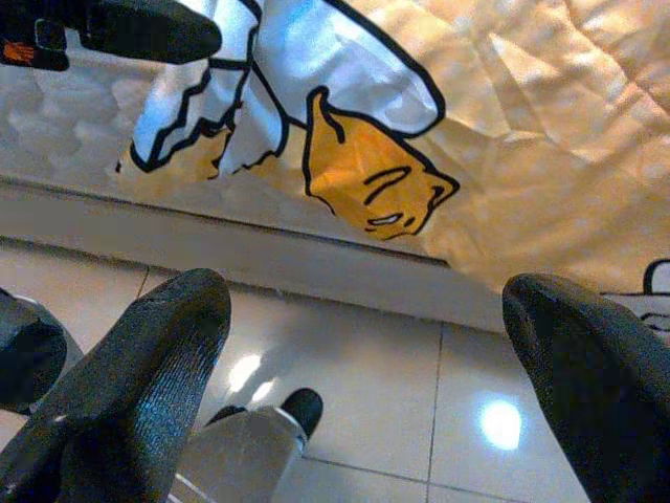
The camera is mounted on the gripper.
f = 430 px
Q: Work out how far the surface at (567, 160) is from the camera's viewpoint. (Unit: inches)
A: Maybe 12 in.
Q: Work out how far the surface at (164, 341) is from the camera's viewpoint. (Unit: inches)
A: Maybe 3 in.
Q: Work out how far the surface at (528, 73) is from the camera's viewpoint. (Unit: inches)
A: Maybe 10 in.
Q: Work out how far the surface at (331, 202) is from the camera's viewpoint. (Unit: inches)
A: Maybe 14 in.
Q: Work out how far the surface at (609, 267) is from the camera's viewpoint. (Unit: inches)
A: Maybe 15 in.
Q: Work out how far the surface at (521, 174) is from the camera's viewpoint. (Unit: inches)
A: Maybe 12 in.
